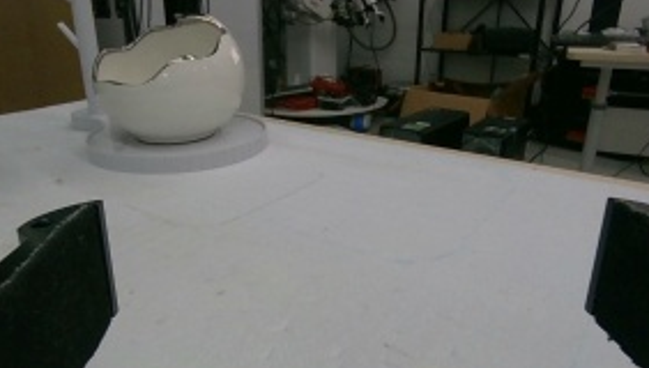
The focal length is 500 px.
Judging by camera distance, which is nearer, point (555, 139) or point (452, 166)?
point (452, 166)

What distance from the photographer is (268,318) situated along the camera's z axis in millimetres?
220

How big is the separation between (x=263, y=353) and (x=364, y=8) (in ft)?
9.469

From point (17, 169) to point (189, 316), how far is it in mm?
283

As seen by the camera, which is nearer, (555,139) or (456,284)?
(456,284)

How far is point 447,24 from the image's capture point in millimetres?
3161

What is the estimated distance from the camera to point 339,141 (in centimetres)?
47.5

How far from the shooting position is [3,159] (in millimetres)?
429

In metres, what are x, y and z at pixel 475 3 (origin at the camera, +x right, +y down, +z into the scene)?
(0.902, -1.088, 3.099)

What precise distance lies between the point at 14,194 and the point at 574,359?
36.6cm

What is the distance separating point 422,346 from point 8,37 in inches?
49.99

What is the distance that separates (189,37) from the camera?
46.3 centimetres

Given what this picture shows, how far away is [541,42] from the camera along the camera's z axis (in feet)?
9.011

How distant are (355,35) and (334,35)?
349 mm

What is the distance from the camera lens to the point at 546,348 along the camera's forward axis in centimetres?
20.3

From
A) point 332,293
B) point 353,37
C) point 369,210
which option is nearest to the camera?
point 332,293

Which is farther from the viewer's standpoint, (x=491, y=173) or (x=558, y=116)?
(x=558, y=116)

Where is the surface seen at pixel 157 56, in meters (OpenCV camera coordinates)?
(-0.165, -0.125, 0.487)

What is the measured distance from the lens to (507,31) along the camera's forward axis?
2797 mm

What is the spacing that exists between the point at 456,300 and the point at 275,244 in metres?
0.105

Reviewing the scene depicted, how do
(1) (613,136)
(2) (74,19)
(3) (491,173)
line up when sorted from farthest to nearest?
1. (1) (613,136)
2. (2) (74,19)
3. (3) (491,173)

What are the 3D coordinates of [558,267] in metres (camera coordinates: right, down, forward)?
(0.119, 0.043, 0.262)

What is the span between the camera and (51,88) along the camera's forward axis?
1.230 meters
